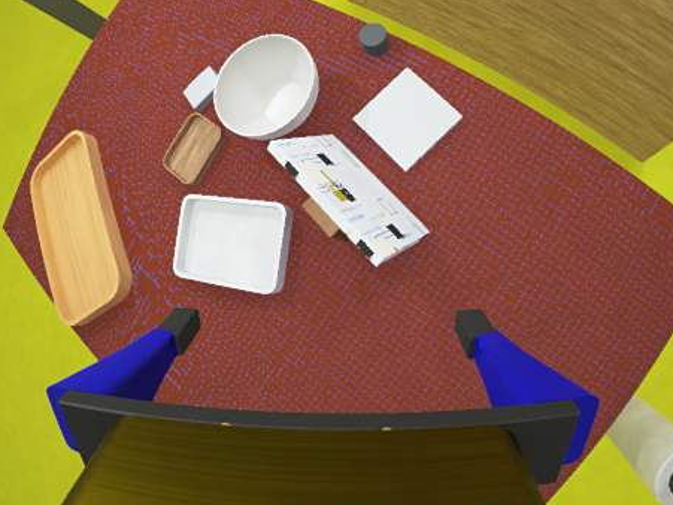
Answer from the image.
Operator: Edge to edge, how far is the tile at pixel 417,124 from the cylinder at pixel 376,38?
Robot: Roughly 4.1cm.
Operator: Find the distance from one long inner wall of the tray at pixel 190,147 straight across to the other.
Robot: Roughly 6.9cm.
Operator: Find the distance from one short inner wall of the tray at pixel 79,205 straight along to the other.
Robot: Roughly 30.7cm.
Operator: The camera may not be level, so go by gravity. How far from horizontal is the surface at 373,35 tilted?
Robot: Roughly 1°.
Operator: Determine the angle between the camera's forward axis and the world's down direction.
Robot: Roughly 18°.
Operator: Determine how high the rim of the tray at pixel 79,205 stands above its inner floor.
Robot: Roughly 2.3cm.
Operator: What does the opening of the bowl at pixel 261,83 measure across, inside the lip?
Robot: Roughly 13.5cm.
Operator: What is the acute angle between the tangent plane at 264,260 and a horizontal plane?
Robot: Roughly 0°.
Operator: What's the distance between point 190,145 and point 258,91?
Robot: Roughly 13.5cm.
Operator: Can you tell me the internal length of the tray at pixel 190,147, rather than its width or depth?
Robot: Roughly 9.1cm.
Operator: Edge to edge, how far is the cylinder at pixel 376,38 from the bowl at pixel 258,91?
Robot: Roughly 6.8cm.
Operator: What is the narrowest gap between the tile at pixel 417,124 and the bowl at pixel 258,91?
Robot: Roughly 5.2cm.
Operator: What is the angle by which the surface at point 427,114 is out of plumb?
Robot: Roughly 90°.
